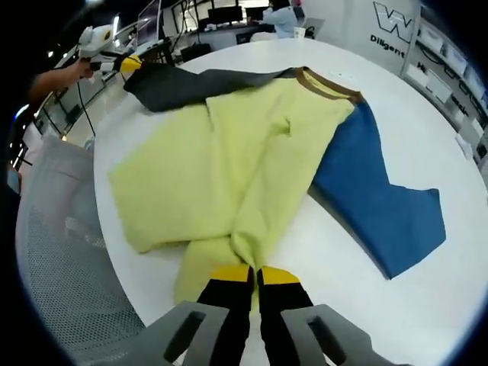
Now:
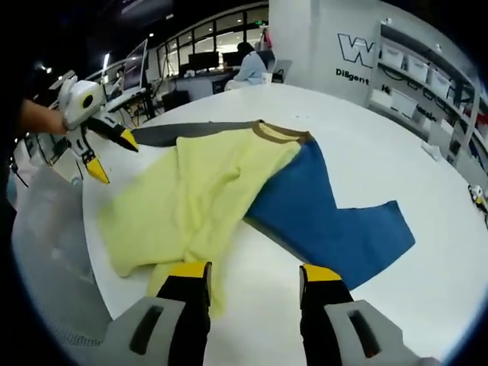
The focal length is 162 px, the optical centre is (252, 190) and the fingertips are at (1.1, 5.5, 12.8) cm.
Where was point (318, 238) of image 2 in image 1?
[371, 214]
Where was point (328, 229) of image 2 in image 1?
[380, 205]
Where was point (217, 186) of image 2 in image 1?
[263, 141]
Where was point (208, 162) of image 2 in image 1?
[247, 112]
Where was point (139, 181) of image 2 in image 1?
[162, 133]
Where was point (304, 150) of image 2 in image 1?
[356, 112]
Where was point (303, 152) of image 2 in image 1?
[356, 113]
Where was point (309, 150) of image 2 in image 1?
[362, 113]
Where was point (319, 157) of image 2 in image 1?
[372, 123]
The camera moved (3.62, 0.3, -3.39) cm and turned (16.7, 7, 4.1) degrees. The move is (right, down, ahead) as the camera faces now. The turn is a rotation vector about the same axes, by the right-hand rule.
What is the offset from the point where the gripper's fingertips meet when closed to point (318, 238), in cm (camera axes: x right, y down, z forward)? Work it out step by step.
In image 1: (371, 214)
Lens distortion: too large to triangulate
Depth ≈ 17.2 cm
Right of the camera ≈ 7.7 cm
Down from the camera ≈ 5.5 cm
Offset = (right, down, depth) - fingertips = (7.7, 5.5, 17.2) - (1.1, 5.5, 12.8) = (6.6, 0.0, 4.4) cm
Between the fingers? no
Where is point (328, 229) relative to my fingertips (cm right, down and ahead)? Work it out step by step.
In image 1: (380, 205)
Lens distortion: too large to triangulate
Depth ≈ 18.0 cm
Right of the camera ≈ 9.3 cm
Down from the camera ≈ 4.7 cm
Offset = (right, down, depth) - fingertips = (9.3, 4.7, 18.0) - (1.1, 5.5, 12.8) = (8.2, -0.8, 5.2) cm
Between the fingers? no
